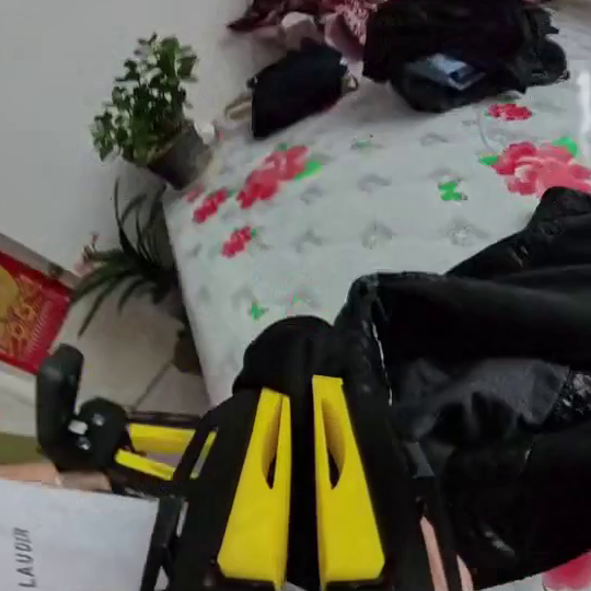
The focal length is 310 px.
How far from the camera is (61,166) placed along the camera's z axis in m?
1.168

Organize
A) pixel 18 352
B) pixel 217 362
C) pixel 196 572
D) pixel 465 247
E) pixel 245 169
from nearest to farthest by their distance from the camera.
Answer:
pixel 196 572 → pixel 465 247 → pixel 217 362 → pixel 245 169 → pixel 18 352

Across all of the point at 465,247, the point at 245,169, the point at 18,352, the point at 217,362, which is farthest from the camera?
the point at 18,352

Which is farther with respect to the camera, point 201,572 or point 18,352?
point 18,352

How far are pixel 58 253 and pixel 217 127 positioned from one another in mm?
1032

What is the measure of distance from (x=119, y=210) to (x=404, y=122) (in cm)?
130.4

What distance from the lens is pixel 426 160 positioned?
569 mm

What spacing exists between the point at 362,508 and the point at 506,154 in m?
0.639

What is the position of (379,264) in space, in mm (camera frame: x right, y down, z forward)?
(134, -54, 495)

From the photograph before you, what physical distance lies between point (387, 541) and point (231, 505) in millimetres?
38

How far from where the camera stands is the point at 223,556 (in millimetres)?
47

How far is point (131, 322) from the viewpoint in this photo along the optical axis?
1.856 metres

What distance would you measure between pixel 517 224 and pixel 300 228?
410 millimetres

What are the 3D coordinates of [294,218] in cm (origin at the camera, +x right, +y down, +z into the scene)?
(-0.1, -17.3, 69.1)

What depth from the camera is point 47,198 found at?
1.212m

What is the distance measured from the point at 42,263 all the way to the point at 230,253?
1.507 m

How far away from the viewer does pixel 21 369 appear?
1.751 meters

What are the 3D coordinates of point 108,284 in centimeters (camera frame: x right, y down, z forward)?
(-101.8, -11.5, 153.7)

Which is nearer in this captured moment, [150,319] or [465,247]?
[465,247]

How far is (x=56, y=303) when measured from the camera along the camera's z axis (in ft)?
5.460

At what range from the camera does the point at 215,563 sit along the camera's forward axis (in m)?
0.046

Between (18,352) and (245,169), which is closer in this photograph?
(245,169)

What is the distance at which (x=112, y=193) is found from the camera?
4.411ft
